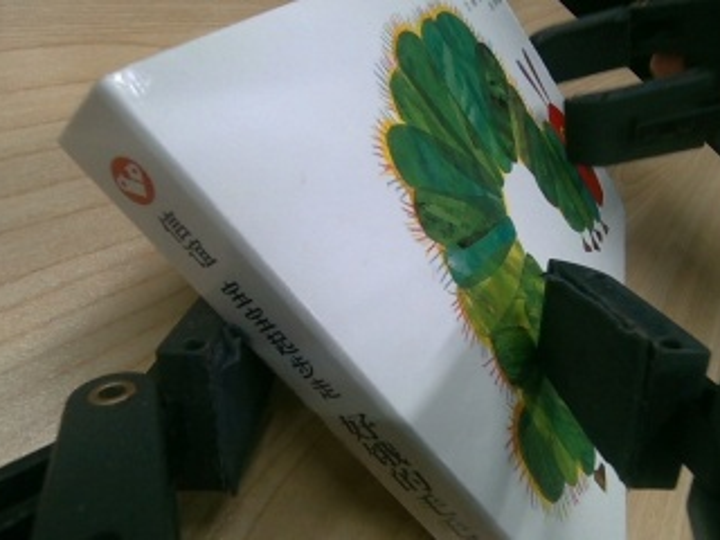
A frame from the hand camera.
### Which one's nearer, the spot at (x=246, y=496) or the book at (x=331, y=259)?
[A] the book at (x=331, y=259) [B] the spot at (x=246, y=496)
[A]

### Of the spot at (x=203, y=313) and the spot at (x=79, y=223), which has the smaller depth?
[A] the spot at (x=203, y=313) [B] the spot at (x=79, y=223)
[A]

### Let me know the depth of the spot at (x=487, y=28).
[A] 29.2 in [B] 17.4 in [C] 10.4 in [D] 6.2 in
[D]

